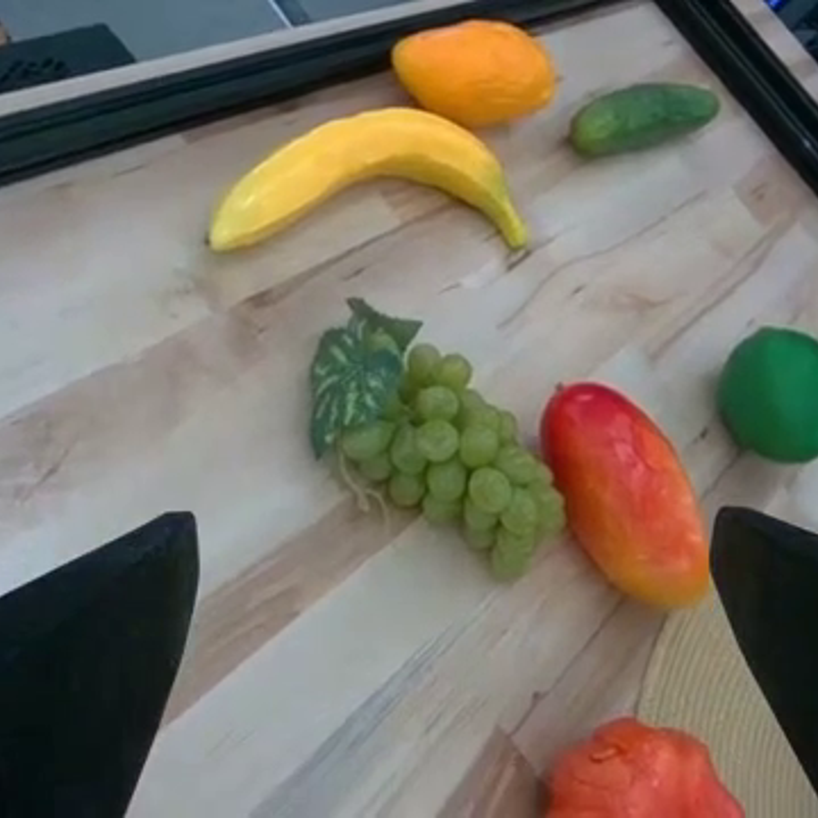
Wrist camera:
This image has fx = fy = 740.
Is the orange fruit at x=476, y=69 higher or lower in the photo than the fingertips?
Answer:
higher
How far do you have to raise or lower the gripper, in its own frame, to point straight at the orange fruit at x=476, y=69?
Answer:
up 4.0 inches
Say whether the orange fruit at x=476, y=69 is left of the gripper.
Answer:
nope
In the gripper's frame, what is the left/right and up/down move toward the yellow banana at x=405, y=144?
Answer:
left 0.1 inches and up 2.3 inches
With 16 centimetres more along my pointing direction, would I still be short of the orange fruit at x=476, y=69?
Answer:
yep
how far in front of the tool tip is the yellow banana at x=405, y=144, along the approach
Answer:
12.9 inches
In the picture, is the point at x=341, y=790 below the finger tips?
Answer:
yep
